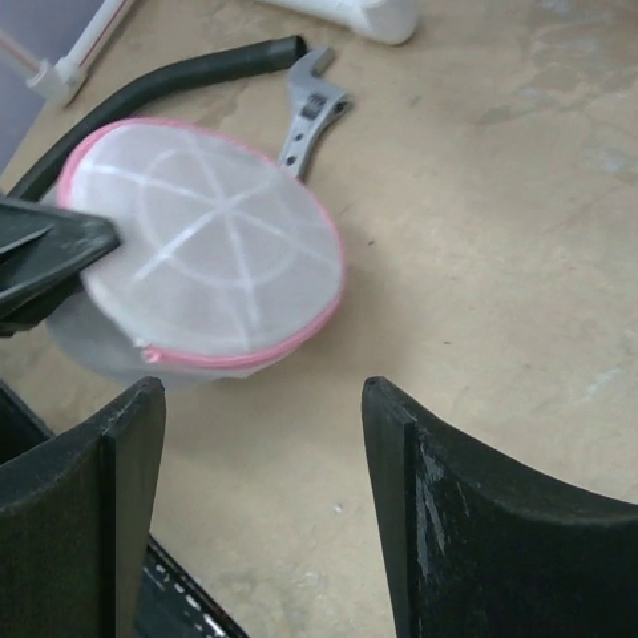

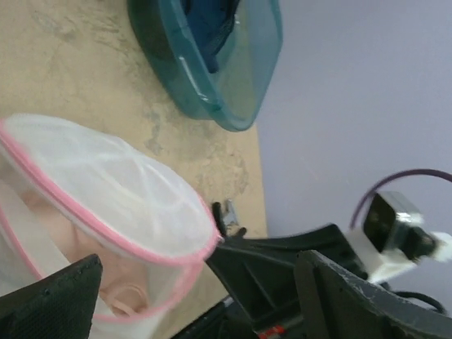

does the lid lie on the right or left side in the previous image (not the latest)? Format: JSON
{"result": "left"}
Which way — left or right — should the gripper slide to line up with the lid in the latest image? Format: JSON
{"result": "left"}
